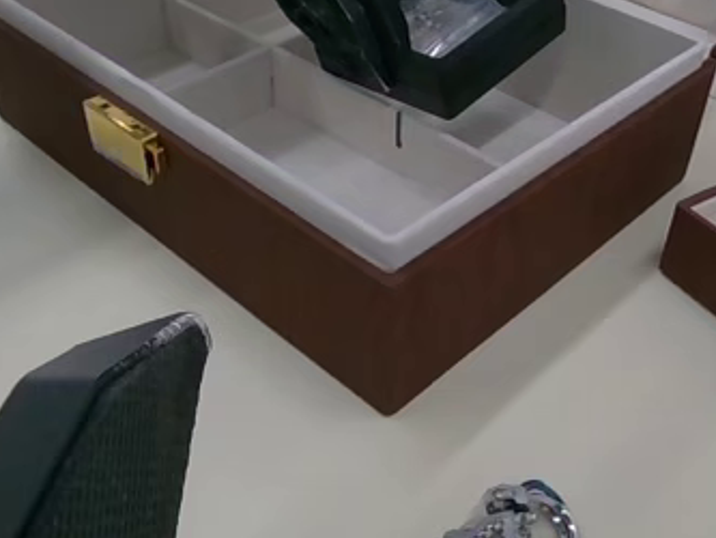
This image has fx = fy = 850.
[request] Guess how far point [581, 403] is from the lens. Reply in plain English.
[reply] The camera sees point [581, 403] at a depth of 23.9 cm.
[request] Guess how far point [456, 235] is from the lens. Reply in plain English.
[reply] The camera sees point [456, 235] at a depth of 21.8 cm.
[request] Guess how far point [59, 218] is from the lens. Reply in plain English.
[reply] The camera sees point [59, 218] at a depth of 30.7 cm.
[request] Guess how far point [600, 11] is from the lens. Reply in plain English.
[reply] The camera sees point [600, 11] at a depth of 31.1 cm.
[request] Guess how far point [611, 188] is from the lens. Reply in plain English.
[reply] The camera sees point [611, 188] at a depth of 27.2 cm.
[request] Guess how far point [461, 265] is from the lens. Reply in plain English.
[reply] The camera sees point [461, 265] at a depth of 22.4 cm.
